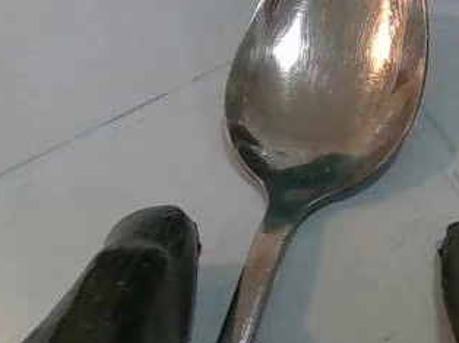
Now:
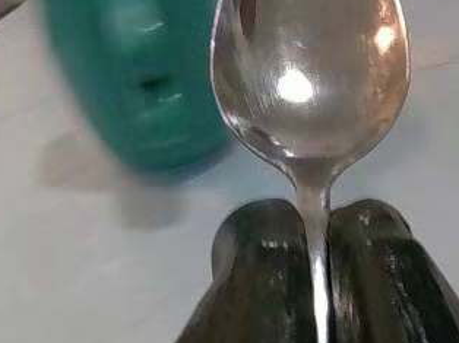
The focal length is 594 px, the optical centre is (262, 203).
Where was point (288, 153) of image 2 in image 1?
moved
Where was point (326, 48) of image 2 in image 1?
moved
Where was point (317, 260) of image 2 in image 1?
moved
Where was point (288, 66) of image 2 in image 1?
moved
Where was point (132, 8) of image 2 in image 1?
out of view
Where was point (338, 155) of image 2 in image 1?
moved
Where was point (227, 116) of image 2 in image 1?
moved
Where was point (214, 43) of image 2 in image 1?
moved
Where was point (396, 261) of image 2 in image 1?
on the gripper
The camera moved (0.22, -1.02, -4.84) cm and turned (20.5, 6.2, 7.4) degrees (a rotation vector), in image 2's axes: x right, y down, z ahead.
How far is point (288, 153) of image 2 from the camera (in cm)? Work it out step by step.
Same point in image 1: it moved, so can't triangulate
Estimated depth ≈ 11.4 cm
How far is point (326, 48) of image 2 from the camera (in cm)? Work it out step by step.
Same point in image 1: it moved, so can't triangulate
Estimated depth ≈ 11.4 cm
